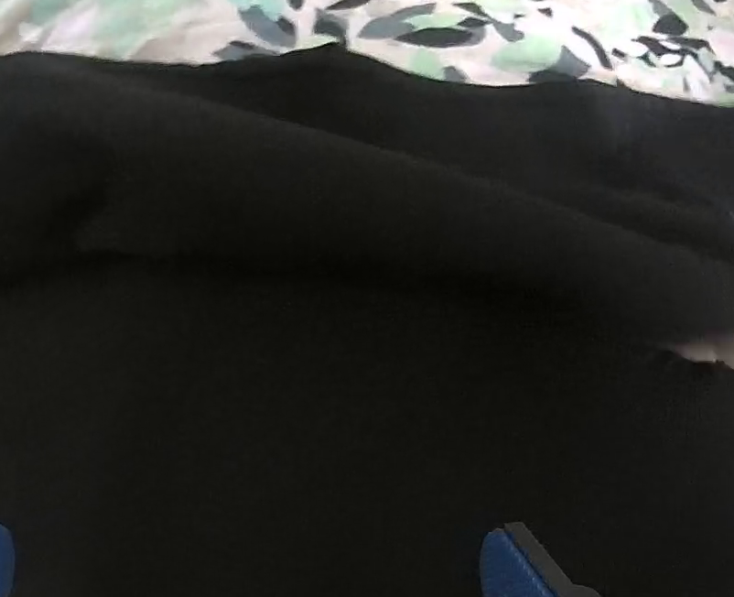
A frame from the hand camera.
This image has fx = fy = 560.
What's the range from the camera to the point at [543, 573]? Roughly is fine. From the viewpoint of this photo, the point at [543, 573] is 9 centimeters away.
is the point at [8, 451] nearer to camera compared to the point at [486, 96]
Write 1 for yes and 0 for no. 1
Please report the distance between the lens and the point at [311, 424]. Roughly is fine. Measured from the camera, the point at [311, 424] is 19 centimeters away.
